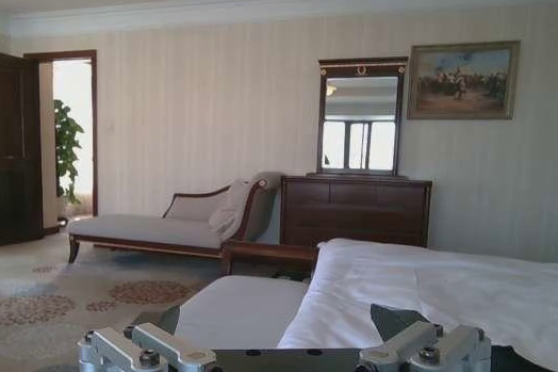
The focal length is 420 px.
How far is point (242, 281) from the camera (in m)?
1.85
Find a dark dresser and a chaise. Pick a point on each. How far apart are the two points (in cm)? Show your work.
Dark dresser: at (355, 209), depth ≈ 329.1 cm
Chaise: at (166, 227), depth ≈ 368.1 cm
Gap in the image plane ≈ 156.5 cm
Depth gap = 368.1 - 329.1 = 39.0 cm
Distance = √(gap in the image plane² + depth gap²) = √(156.5² + 39.0²) = 161.3 cm
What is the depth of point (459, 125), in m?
3.46
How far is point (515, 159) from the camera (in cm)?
336.5
